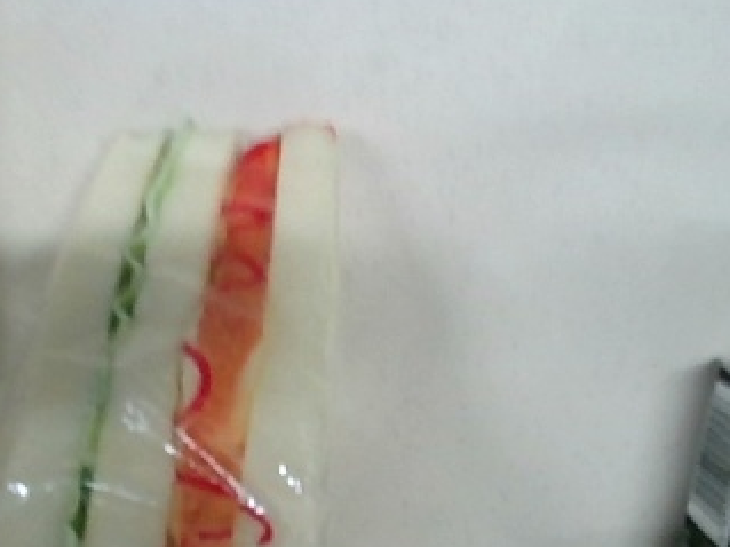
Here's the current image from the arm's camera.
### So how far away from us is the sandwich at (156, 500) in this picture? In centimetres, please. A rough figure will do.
13

